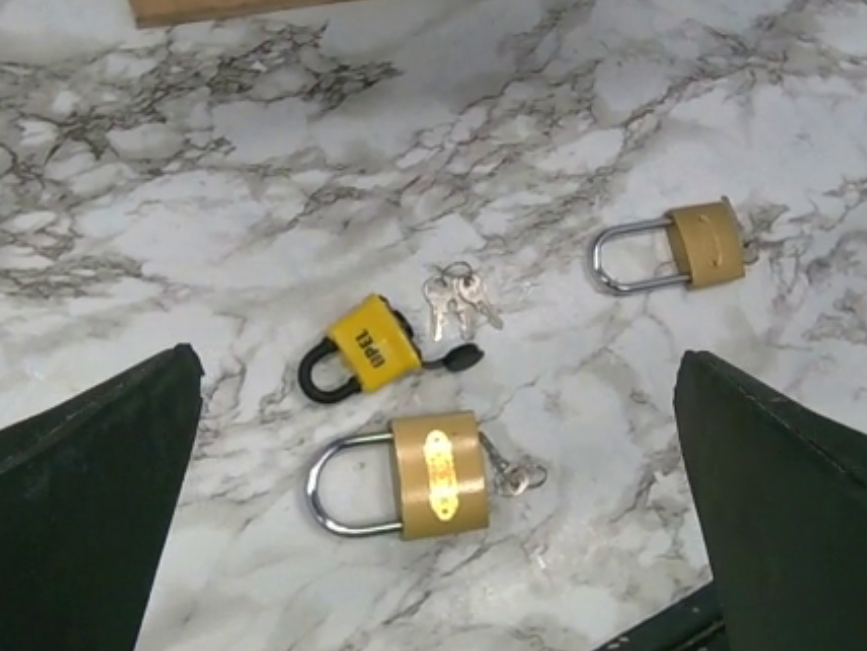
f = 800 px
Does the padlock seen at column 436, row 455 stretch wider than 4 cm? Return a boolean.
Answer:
true
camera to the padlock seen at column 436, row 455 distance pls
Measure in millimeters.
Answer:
It's about 445 mm away.
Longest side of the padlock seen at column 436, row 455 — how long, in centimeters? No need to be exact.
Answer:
10 cm.
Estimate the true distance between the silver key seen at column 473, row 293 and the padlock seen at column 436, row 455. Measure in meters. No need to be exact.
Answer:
~0.11 m
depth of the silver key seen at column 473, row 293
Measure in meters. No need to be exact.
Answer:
Maybe 0.50 m.
